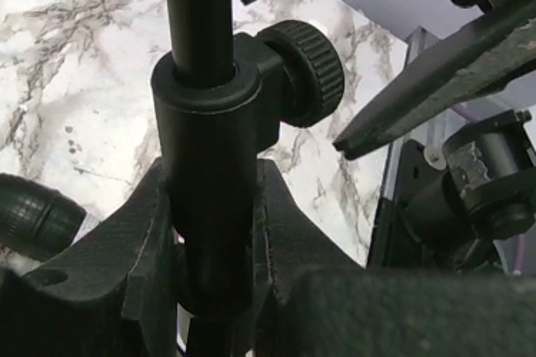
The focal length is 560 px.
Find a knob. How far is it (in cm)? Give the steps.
Position in the image: (35, 222)
Edge pixels: (13, 248), (43, 187)
Span in the image = sqrt((43 - 13)**2 + (248 - 187)**2) = 68 px
Actual span ~ 4.1 cm
Depth = focal length * actual span / span in the image = 560 * 4.1 / 68 = 33.8 cm
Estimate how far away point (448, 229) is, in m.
0.49
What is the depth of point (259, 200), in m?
0.11
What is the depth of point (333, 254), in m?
0.09
